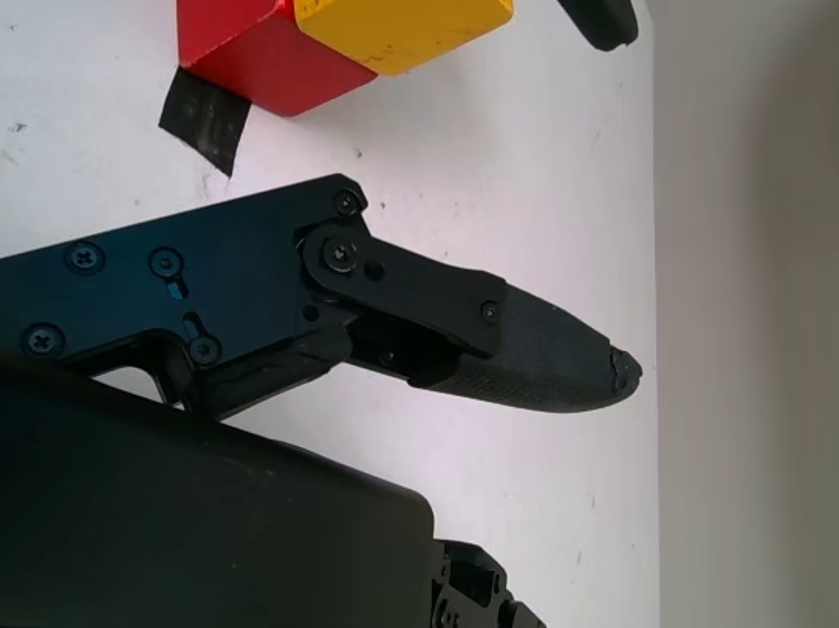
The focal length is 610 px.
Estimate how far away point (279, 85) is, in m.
0.21
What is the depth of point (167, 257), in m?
0.08
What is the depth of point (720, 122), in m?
0.90
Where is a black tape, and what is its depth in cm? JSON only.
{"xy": [200, 118], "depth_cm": 20.0}
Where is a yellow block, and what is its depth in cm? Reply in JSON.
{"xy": [400, 16], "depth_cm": 17.0}
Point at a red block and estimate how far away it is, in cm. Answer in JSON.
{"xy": [236, 37], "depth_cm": 17.9}
